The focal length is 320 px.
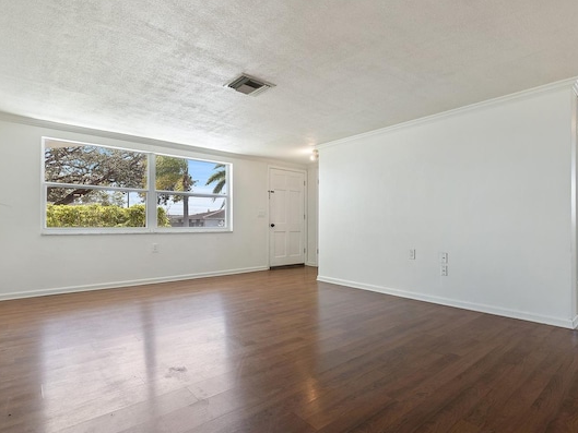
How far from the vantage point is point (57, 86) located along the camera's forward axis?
11.0 feet

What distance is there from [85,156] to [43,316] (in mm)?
2458

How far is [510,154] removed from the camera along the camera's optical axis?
3265 mm

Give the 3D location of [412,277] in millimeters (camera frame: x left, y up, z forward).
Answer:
(-1653, -817, 4154)

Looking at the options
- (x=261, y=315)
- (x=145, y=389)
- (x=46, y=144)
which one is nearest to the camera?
(x=145, y=389)

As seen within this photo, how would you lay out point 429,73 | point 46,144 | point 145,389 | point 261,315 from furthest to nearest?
point 46,144, point 261,315, point 429,73, point 145,389

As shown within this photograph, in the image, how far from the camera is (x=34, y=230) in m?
4.55

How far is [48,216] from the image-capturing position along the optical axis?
4715 mm

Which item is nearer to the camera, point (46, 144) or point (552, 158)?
point (552, 158)

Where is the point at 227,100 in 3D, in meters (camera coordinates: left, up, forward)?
(0.65, 1.26, 3.57)

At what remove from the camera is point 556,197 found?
2933 mm

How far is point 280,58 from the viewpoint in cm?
263

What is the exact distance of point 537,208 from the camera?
121 inches

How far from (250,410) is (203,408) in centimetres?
26

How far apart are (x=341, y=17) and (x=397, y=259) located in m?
3.18

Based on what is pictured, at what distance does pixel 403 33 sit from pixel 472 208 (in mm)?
2245

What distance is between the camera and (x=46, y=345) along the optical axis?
9.07 ft

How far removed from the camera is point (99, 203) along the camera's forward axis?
510 cm

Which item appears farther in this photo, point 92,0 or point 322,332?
point 322,332

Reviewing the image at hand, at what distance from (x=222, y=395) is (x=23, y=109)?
4.24 meters

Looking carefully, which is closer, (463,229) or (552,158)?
(552,158)

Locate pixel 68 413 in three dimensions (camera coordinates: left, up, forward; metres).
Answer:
(1.15, -1.04, 1.76)

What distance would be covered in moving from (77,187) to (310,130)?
350 cm
